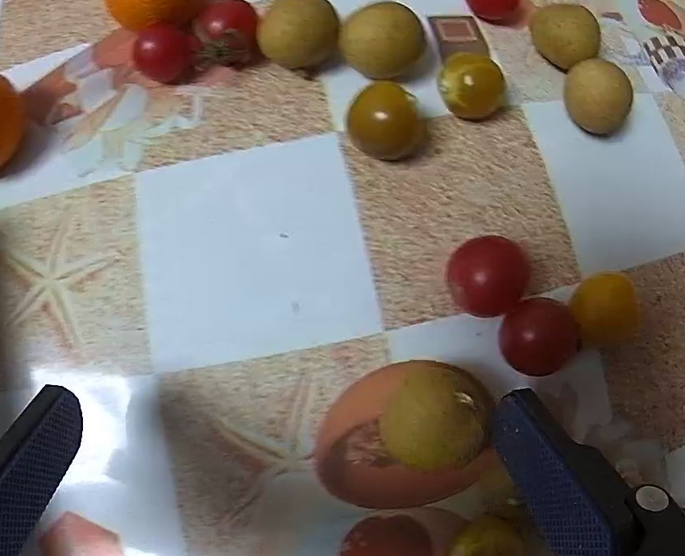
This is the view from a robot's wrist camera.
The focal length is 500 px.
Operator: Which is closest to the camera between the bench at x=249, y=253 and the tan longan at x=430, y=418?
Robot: the tan longan
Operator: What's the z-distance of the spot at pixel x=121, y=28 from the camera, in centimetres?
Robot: 15.9 cm
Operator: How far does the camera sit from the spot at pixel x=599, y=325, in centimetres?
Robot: 12.5 cm
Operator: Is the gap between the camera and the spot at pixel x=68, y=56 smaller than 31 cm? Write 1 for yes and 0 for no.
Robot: 1
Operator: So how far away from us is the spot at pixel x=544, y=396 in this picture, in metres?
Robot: 0.136 m
